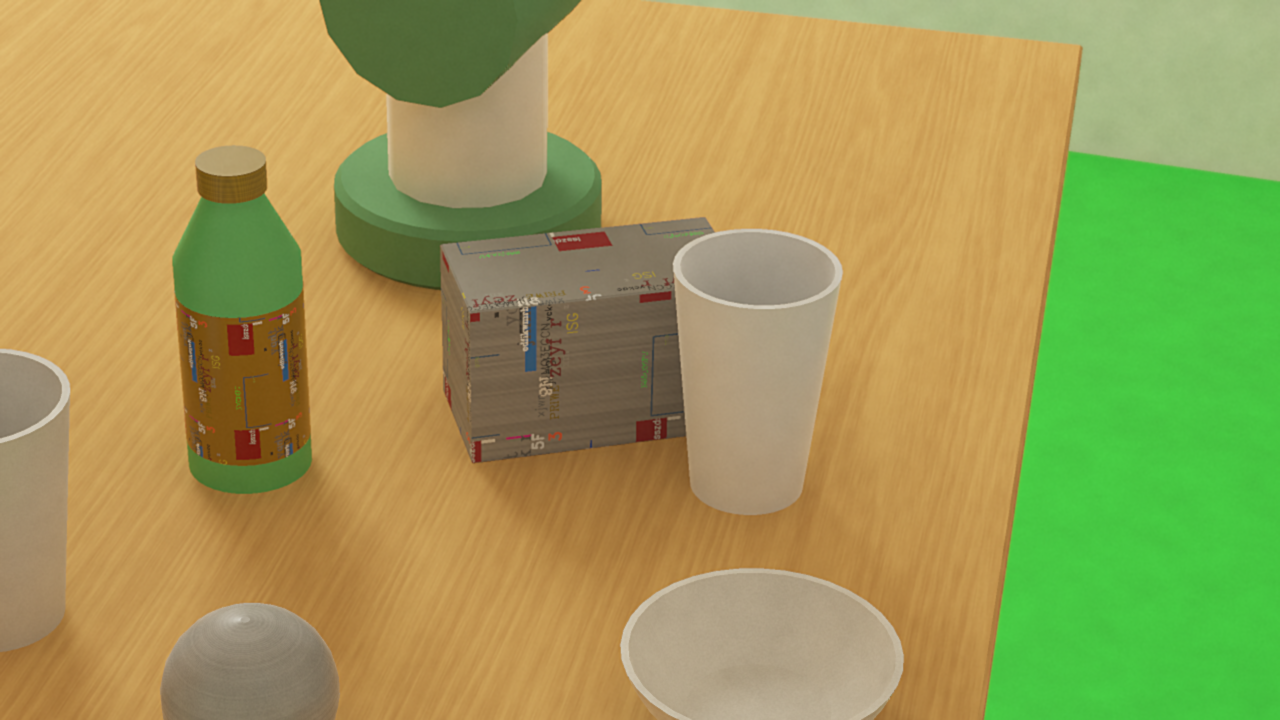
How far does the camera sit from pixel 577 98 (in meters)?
1.49

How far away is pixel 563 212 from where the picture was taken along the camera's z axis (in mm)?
1282

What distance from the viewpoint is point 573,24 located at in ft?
5.20

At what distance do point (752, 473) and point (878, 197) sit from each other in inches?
13.07

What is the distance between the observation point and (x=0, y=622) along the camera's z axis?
1.00 metres

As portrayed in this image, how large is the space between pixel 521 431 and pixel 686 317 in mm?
114

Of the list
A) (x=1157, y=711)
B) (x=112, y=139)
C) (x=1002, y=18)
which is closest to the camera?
(x=112, y=139)

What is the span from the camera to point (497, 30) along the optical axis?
1202mm

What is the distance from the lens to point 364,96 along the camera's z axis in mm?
1484

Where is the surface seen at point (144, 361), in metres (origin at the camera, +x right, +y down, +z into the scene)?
(-0.241, 0.001, 1.211)

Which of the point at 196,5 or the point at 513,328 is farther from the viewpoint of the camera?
the point at 196,5

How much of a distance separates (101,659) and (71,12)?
68.7cm

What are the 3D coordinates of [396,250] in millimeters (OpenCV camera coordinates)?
(-124, -56, 1272)

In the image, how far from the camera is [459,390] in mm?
1147

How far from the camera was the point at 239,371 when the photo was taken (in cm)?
108.1

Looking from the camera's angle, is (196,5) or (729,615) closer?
(729,615)

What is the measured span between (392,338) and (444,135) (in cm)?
11.0
